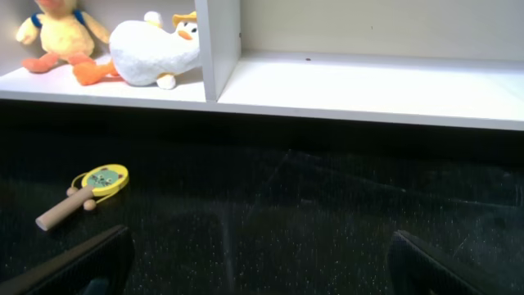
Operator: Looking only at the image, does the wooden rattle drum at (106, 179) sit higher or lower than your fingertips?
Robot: Higher
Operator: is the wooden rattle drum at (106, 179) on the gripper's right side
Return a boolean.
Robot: False
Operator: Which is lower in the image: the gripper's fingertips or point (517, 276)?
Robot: Point (517, 276)
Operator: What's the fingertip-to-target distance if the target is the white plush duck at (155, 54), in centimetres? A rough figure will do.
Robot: 28 centimetres
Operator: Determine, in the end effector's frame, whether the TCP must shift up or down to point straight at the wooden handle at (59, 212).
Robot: Down
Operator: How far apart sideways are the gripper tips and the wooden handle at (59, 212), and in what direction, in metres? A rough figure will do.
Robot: 0.21 metres left
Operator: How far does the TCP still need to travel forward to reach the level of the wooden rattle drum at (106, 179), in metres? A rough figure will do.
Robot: 0.19 metres
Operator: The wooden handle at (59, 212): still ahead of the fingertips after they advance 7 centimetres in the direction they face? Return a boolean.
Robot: True
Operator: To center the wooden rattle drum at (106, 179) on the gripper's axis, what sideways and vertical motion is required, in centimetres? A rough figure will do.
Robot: 19 centimetres left; 11 centimetres down
